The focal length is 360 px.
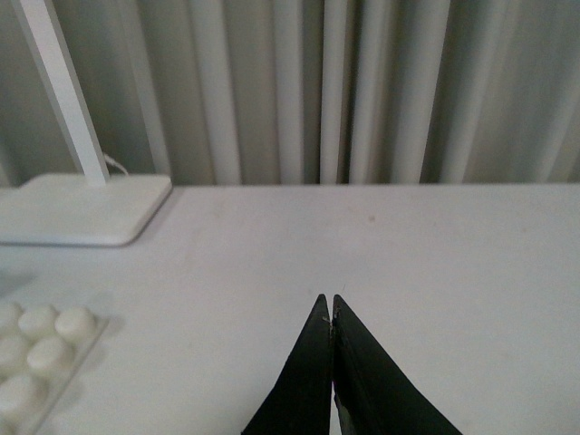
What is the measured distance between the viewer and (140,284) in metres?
0.359

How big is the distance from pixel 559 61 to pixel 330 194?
13.79 inches

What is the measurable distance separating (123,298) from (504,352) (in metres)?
0.334

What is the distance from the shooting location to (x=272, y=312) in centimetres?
32.5

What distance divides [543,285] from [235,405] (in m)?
0.307

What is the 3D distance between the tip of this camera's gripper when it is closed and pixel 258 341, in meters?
0.214

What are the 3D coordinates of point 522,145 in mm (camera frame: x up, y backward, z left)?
(117, -548, -356)

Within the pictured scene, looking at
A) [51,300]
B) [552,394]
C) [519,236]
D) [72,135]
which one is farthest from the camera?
[72,135]

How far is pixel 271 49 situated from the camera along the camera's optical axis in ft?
1.600

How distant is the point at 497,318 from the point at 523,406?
8.1 cm

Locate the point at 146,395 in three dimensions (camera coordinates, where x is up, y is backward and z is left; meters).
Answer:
(-0.125, -0.257, 0.103)

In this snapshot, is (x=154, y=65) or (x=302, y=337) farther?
(x=154, y=65)

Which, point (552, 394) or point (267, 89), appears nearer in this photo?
point (552, 394)

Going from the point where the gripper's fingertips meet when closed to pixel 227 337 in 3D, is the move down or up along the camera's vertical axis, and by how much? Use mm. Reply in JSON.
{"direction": "down", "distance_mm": 74}

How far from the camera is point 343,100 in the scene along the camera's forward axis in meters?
0.503

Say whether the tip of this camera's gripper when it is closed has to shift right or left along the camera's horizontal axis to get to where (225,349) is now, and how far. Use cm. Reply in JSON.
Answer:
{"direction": "left", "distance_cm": 6.1}

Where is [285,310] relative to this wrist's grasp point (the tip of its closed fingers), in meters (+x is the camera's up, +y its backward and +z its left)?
(-0.058, -0.227, 0.013)

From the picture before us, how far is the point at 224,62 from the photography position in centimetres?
48.4

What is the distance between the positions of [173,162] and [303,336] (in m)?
0.547

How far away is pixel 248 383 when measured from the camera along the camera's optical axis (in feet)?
0.868

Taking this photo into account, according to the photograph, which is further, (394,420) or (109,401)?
(109,401)

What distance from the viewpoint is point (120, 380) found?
26.8 centimetres

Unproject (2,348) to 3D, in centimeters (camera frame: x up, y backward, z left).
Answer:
(-9.3, -26.4, 21.2)

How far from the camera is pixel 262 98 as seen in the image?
527mm

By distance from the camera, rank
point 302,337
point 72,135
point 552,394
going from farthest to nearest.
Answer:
point 72,135 → point 552,394 → point 302,337

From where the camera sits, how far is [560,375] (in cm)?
26.4
